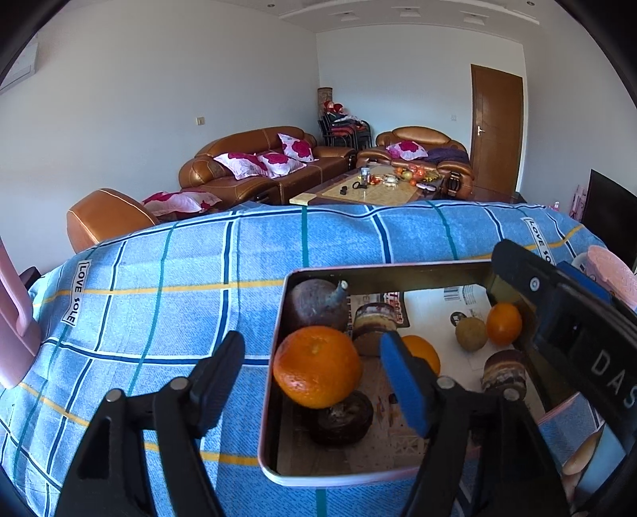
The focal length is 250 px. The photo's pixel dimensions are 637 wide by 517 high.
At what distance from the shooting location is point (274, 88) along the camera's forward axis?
268.4cm

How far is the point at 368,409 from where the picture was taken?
12.3 centimetres

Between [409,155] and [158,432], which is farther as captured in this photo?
[409,155]

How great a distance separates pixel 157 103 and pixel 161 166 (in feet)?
2.180

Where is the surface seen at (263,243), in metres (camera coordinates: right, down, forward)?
(-0.047, -0.028, 0.238)

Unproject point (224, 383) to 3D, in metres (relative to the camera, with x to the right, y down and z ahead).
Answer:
(-0.033, 0.042, 0.081)

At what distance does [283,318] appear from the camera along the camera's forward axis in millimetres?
157

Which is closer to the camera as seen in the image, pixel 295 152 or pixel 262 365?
pixel 262 365

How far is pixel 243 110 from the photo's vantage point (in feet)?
7.962

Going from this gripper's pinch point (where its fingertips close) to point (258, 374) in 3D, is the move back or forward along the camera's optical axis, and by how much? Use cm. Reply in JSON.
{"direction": "forward", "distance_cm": 3.8}

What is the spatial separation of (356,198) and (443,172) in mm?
1894

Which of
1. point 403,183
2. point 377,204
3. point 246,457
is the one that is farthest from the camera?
point 403,183

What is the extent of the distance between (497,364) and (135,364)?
0.291m

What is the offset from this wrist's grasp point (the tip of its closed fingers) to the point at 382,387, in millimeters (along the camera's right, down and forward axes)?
(49, 45, 19)

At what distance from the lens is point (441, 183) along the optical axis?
1.714m

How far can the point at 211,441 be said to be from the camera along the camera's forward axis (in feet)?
0.396

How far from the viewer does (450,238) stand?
233 millimetres

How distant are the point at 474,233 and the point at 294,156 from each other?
107.94 inches

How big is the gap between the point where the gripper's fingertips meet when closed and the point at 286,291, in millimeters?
53

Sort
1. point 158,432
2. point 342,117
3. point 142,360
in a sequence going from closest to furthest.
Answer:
point 158,432
point 142,360
point 342,117

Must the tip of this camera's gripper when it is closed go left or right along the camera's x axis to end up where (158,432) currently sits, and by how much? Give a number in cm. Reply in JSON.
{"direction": "left", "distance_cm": 4.2}

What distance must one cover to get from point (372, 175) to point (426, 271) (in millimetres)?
1741

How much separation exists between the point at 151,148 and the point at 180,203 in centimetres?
123.9

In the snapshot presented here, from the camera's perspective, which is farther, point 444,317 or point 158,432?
point 444,317

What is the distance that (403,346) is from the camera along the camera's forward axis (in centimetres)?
9.2

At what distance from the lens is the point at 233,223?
9.81 inches

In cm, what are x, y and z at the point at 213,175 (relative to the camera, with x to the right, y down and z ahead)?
(-89.6, -88.5, 198.9)
